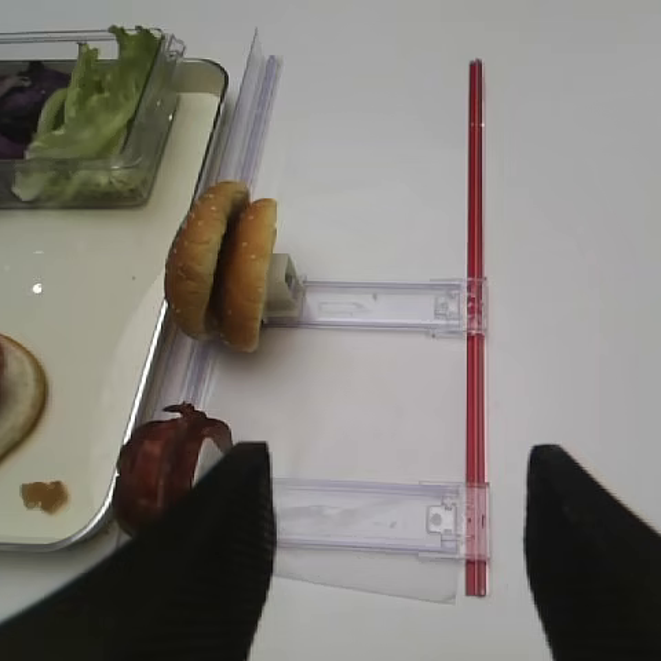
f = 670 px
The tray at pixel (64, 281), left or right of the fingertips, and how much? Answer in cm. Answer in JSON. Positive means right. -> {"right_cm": -21.5}
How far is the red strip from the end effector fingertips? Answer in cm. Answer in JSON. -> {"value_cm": 23.8}
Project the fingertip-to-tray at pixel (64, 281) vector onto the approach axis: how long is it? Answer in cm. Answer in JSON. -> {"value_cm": 31.6}
